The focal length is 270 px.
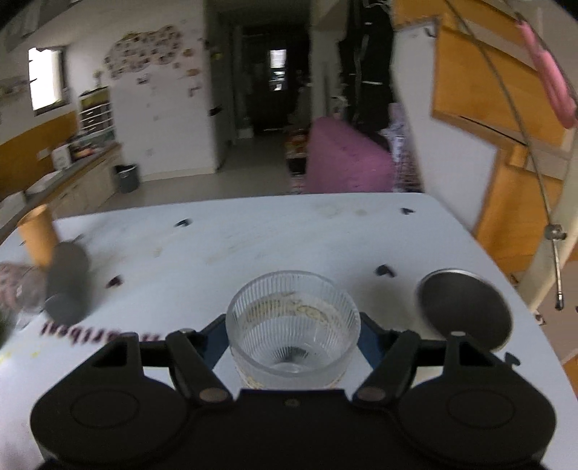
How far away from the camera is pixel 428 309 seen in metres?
0.165

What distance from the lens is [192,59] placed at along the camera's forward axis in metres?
1.909

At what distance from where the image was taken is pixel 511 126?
456 millimetres

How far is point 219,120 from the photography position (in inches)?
102.27

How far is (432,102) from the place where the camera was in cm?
46.5

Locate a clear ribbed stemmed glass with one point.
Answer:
(293, 325)

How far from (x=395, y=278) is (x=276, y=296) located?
0.231 metres

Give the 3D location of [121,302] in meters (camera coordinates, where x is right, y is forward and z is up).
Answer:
(-0.228, 0.296, -0.066)

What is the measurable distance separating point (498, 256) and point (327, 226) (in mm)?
354

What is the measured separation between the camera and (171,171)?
2.563 metres

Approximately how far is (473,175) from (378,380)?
47.4cm

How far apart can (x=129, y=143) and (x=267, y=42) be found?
2.510 metres

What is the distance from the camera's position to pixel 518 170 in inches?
11.84

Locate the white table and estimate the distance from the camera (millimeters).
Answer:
[289, 235], 408 millimeters

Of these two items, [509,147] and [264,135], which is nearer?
[509,147]

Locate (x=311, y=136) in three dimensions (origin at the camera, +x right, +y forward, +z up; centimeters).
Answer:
(7.7, 121.9, 55.2)

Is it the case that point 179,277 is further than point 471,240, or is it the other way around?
point 471,240

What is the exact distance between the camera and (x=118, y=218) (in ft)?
1.559

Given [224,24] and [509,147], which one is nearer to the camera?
[509,147]
